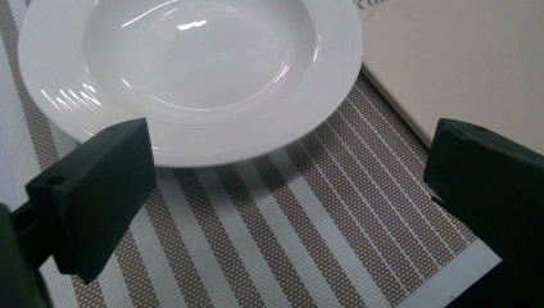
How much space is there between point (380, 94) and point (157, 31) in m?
0.173

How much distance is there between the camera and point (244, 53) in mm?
205

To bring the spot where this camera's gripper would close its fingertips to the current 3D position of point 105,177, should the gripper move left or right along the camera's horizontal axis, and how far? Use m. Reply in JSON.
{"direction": "left", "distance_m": 0.044}

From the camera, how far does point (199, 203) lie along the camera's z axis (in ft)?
0.517

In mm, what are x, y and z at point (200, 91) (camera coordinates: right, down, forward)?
(-48, -42, 188)

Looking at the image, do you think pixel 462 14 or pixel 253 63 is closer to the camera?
pixel 253 63

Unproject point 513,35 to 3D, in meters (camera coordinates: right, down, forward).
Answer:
(0.206, -0.102, 0.236)

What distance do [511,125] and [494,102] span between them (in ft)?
0.067

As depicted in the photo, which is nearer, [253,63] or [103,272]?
[103,272]

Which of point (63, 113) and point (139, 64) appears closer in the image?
point (63, 113)

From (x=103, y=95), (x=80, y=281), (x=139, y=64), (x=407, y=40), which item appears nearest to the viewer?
(x=80, y=281)

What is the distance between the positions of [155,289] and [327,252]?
0.090 m

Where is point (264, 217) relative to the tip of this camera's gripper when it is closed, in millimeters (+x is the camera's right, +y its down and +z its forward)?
(-9, 40, 50)

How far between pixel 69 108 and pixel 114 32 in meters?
0.083

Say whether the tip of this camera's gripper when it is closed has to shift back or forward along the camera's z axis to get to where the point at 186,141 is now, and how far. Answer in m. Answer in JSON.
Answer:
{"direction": "forward", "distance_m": 0.035}

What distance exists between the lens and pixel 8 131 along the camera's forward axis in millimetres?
166

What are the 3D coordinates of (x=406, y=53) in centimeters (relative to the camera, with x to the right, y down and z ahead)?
(10.7, -8.1, 22.2)

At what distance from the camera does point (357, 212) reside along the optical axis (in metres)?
0.164

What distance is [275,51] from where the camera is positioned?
20.6cm

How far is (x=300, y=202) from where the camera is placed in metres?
0.164

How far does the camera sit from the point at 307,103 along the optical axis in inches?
6.25

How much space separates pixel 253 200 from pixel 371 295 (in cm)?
8.0

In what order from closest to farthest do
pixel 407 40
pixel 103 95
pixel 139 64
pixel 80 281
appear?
pixel 80 281 → pixel 103 95 → pixel 139 64 → pixel 407 40

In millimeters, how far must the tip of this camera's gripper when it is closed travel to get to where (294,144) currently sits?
73

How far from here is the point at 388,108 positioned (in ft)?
0.656

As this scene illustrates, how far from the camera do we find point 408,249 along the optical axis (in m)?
0.157

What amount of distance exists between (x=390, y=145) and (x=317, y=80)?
67mm
